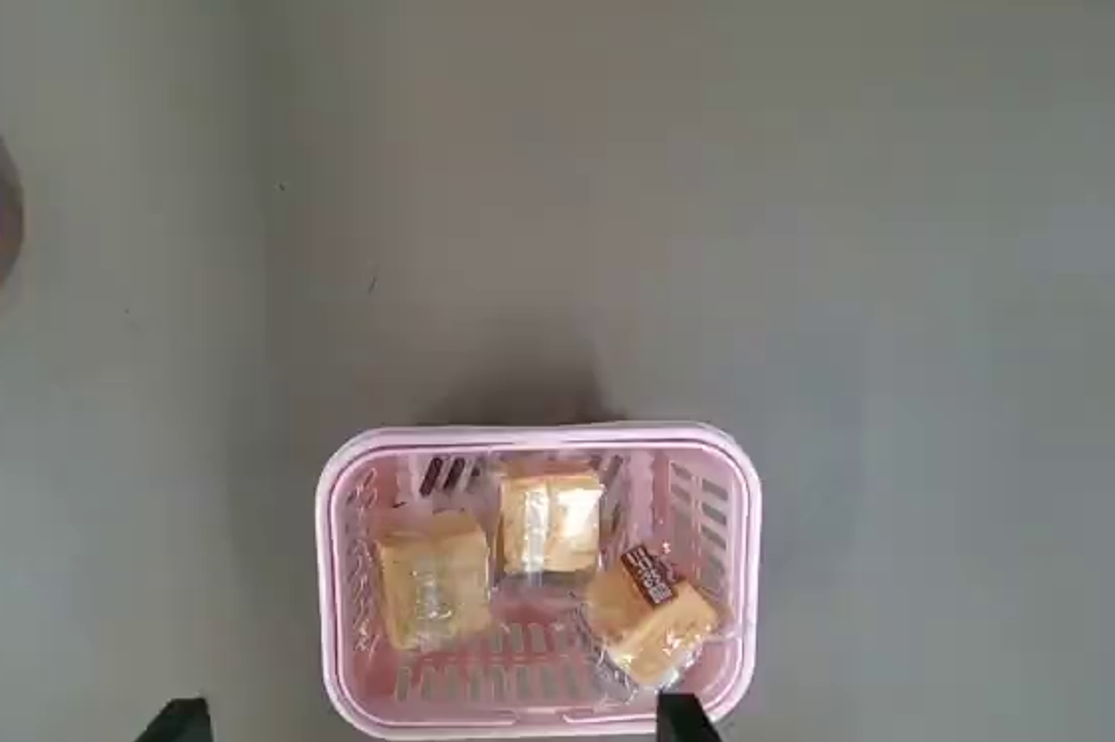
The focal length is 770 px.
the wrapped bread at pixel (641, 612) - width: 8.5 cm
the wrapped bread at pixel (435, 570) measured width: 6.9 cm
